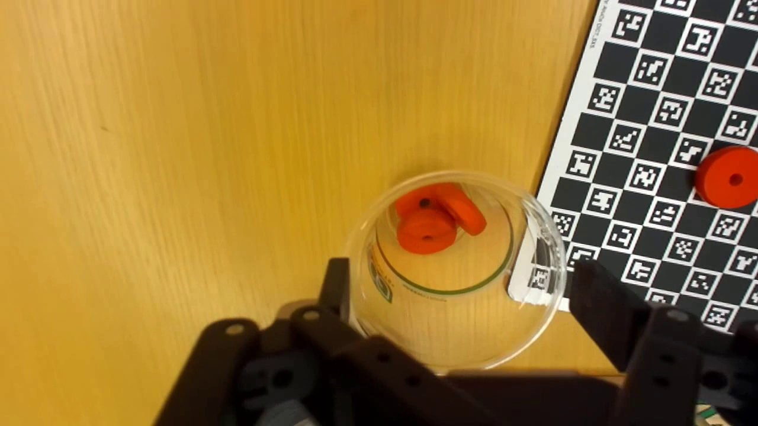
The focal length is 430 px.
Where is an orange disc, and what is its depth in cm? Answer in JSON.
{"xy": [727, 170], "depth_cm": 25.3}
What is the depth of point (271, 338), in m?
0.114
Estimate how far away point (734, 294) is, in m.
0.286
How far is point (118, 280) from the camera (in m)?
0.304
